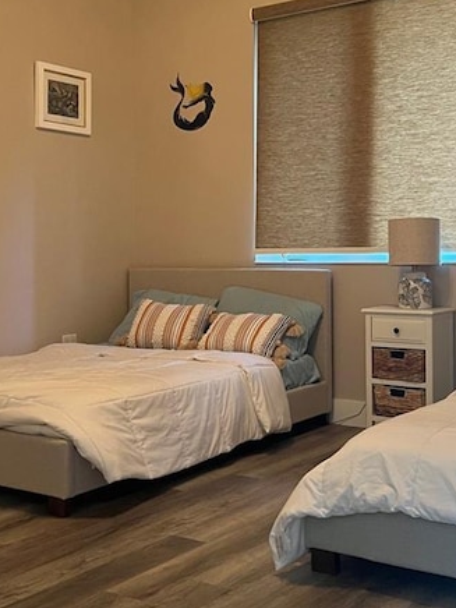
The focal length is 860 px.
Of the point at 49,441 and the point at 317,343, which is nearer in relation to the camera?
the point at 49,441

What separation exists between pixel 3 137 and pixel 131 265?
130 centimetres

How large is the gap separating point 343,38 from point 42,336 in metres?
2.45

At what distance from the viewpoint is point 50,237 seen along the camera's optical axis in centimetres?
514

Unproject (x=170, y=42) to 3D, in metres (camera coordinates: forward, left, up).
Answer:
(5.51, 0.37, 1.70)

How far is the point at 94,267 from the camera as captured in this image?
17.9ft

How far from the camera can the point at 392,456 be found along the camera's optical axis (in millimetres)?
2477

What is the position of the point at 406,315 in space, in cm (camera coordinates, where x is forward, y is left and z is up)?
(428, -89, -6)

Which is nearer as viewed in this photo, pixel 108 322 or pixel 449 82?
pixel 449 82

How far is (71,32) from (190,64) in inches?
29.9

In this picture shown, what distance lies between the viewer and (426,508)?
2.38 m

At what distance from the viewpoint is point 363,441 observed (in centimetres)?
258

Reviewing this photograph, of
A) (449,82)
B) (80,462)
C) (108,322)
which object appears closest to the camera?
(80,462)

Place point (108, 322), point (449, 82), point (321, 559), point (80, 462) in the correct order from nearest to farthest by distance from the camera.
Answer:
point (321, 559) → point (80, 462) → point (449, 82) → point (108, 322)

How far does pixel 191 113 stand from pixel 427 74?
1.59 metres

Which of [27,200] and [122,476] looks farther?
[27,200]

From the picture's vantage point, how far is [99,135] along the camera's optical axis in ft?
17.9

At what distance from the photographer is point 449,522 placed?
235 centimetres

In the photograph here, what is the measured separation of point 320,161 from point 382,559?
2878 mm

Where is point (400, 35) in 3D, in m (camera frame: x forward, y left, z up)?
(4.60, -0.94, 1.46)

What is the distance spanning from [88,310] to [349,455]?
3140 millimetres

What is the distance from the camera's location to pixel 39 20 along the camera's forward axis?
502cm

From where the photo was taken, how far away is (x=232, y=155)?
5.26 m
